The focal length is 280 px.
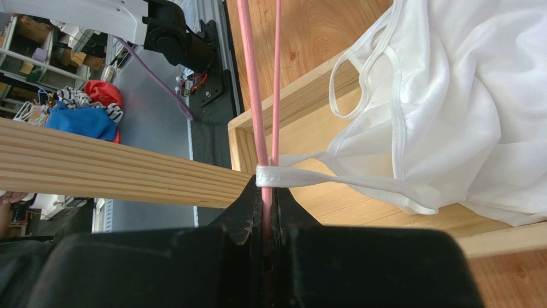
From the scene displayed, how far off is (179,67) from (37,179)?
0.53 m

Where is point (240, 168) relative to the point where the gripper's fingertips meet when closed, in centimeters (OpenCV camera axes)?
(-4.0, 0.4, 23.5)

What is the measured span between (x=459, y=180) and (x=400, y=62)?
125mm

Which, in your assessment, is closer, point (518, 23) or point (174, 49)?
point (518, 23)

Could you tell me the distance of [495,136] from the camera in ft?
0.75

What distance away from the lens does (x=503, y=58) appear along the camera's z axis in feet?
0.78

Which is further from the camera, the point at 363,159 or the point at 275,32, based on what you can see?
the point at 275,32

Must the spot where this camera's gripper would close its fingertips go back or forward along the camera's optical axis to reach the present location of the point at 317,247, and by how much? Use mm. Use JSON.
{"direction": "back", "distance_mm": 117}

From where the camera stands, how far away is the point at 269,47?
0.48 metres

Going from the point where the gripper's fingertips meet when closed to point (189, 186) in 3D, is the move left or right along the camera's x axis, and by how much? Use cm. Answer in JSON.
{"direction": "left", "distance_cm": 8.2}

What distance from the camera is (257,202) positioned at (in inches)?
4.19

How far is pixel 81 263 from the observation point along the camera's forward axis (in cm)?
3.2

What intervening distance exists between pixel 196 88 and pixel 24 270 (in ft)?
2.49

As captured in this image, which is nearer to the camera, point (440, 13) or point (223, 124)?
point (440, 13)

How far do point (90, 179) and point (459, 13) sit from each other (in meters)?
0.35

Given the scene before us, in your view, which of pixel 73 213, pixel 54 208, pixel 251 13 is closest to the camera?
pixel 251 13

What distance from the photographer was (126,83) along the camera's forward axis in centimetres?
85.8

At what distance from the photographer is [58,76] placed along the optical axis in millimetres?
3786

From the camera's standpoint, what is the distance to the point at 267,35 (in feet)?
1.61

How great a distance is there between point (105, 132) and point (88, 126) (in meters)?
0.04

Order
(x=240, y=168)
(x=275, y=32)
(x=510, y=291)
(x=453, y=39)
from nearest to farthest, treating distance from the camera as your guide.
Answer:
(x=510, y=291)
(x=453, y=39)
(x=240, y=168)
(x=275, y=32)

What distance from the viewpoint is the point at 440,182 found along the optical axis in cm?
24.1

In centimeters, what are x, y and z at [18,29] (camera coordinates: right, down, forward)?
(-318.9, -156.9, 347.1)

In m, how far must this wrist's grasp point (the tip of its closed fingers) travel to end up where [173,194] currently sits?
0.15

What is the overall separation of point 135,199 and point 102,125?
2.107 feet

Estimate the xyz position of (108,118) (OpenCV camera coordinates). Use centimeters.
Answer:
(-46.5, -10.0, 78.9)

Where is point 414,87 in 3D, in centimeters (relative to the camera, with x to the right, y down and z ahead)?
(12.9, -5.9, 24.6)
